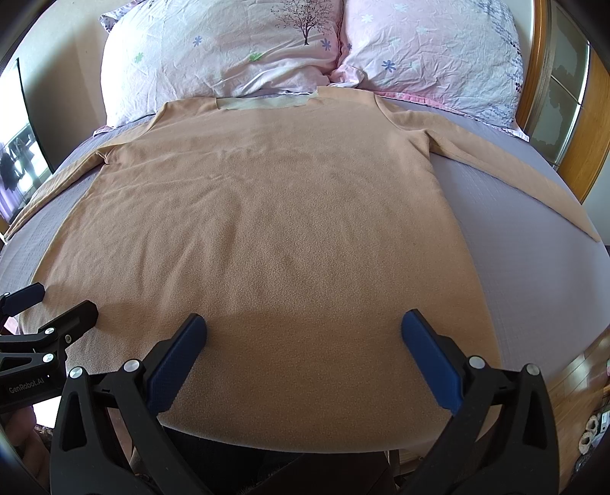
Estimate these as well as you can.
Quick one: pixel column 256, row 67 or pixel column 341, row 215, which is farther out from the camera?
pixel column 256, row 67
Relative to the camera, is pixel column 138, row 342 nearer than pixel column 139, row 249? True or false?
True.
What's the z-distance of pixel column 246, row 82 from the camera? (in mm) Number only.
334
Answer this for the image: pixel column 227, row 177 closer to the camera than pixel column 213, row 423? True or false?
False.
